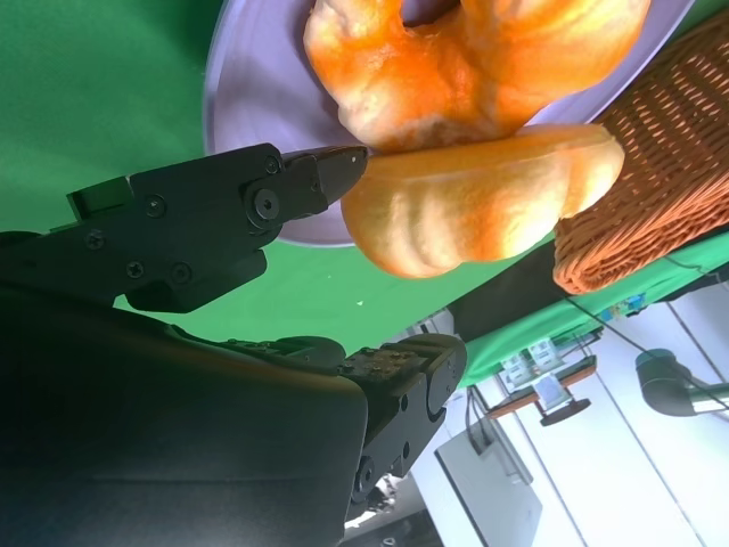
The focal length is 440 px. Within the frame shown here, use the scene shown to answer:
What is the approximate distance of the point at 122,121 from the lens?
0.14 metres

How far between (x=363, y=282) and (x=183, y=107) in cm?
23.3

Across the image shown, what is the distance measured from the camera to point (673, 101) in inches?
9.05

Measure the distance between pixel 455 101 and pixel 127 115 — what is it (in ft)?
0.34

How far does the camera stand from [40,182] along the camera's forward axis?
144 millimetres

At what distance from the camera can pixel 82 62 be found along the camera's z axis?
0.390 ft

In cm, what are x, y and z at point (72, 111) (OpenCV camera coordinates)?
(-8.7, -4.7, 12.7)

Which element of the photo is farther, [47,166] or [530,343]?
[530,343]

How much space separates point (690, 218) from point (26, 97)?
0.41 m

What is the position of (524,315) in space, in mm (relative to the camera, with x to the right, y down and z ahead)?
(276, 76, 791)

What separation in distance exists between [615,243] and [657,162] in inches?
1.86

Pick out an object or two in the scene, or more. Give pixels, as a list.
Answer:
- plate (251, 86)

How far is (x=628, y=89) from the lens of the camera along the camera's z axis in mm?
248

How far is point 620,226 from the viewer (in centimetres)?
22.1

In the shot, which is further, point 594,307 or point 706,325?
point 706,325

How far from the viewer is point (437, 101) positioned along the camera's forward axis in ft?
0.47

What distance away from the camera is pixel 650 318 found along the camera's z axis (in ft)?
5.11

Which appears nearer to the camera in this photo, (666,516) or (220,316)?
(220,316)
